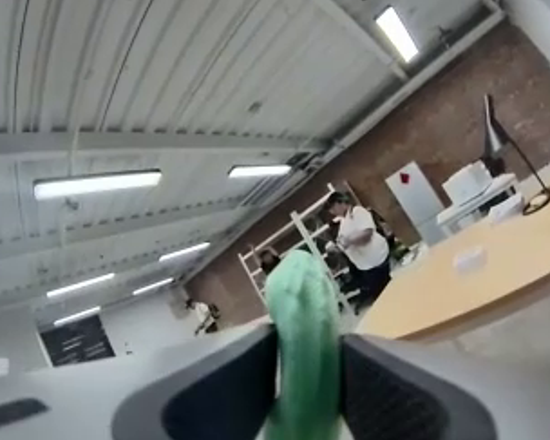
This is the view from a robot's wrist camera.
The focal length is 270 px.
Kindly provide the distance between the surface at (500, 299) and the surface at (160, 221).
A) 4.70 metres
B) 2.85 metres
C) 7.74 metres
D) 12.74 metres
A

Kindly provide the distance between the surface at (169, 40) and the surface at (265, 26).
A) 0.42 metres
B) 0.82 metres
B

Kindly provide the distance between the surface at (418, 220) and the surface at (283, 51).
A) 2.97 metres
B) 1.93 metres
A

